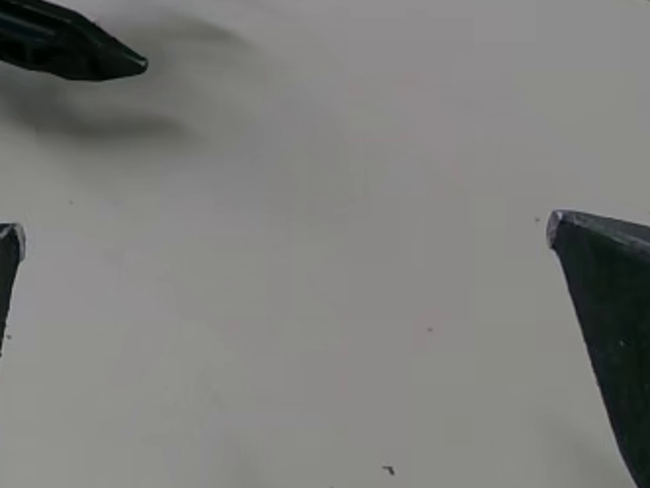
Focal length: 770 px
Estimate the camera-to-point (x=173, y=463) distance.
7.7 in
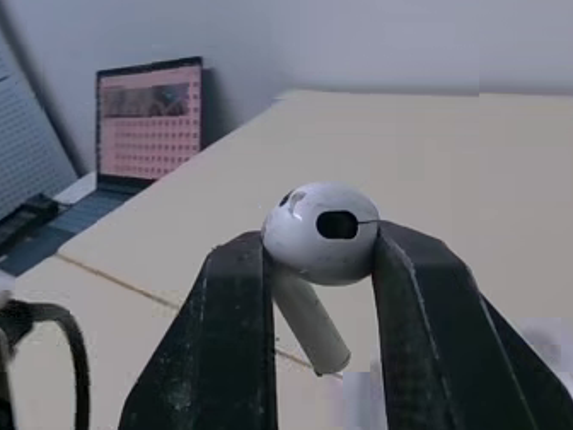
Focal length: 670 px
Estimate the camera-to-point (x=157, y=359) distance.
2.8 in
